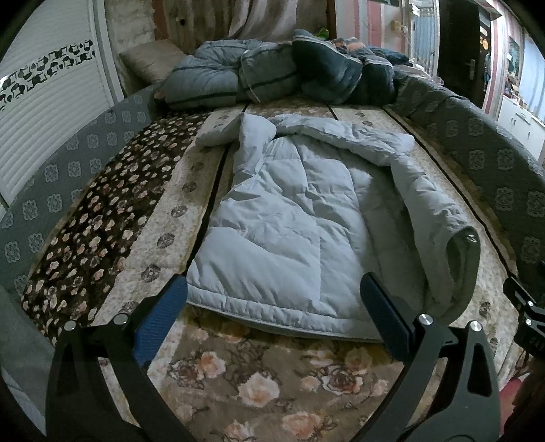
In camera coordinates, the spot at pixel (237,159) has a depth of 48 cm.
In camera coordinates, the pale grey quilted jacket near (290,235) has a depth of 33 cm.
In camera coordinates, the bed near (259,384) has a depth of 18 cm.
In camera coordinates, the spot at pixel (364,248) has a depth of 32 cm.
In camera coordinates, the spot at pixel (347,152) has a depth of 54 cm.
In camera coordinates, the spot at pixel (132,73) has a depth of 110 cm.
